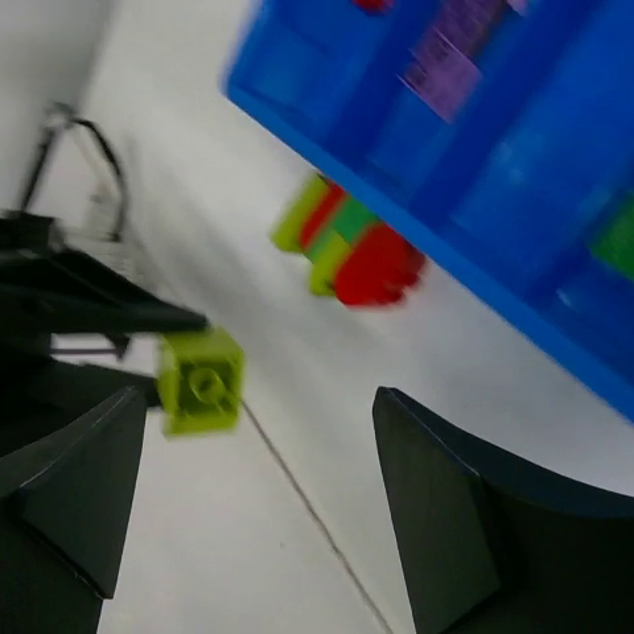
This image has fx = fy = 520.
Measured from the camera, the yellow-green plastic brick at x=201, y=363 is 8.8 inches away.
Measured across, the yellow-green plastic brick at x=201, y=363 comes to 1.5 inches.
In camera coordinates, the blue tray has a depth of 11.4 inches.
